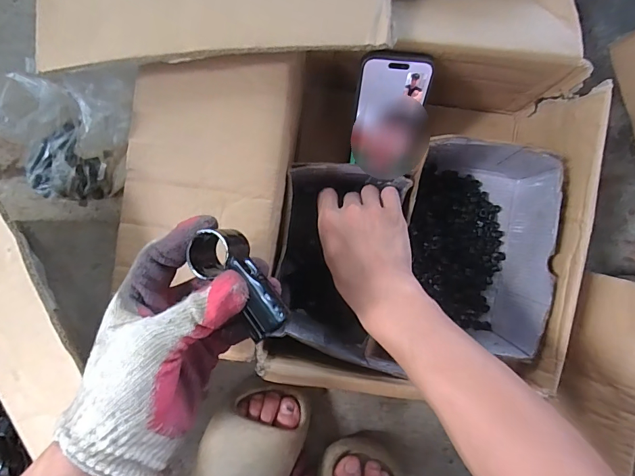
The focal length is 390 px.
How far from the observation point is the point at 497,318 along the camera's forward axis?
1.563 feet

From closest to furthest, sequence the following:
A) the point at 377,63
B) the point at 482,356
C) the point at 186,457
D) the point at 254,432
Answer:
the point at 482,356 → the point at 377,63 → the point at 254,432 → the point at 186,457

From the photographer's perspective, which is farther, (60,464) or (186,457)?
(186,457)

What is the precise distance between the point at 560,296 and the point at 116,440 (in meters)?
0.389

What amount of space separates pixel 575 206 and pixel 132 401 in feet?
1.353

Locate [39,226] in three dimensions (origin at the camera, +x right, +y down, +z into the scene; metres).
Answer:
(-0.338, -0.014, 0.490)

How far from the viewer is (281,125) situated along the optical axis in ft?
1.159

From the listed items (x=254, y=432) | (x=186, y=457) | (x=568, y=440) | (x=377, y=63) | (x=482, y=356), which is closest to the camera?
(x=568, y=440)

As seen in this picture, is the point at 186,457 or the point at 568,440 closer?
the point at 568,440

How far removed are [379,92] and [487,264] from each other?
24.3 centimetres

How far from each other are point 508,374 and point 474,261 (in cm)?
20.7

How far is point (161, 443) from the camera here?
0.244 metres

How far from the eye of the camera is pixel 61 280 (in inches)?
19.62

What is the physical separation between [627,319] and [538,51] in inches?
10.86

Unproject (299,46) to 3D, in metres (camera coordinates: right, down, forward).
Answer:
(-0.014, -0.157, 0.325)

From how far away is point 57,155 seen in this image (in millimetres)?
451

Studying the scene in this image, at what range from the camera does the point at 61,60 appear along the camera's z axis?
1.087 feet

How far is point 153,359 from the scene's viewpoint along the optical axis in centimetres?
22.7

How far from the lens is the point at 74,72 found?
1.121 ft

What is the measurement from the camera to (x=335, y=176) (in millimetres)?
432

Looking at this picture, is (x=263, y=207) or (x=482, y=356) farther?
(x=263, y=207)

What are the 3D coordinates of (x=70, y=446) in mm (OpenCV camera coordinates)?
(-133, 112, 216)

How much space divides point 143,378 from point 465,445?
21.7 cm
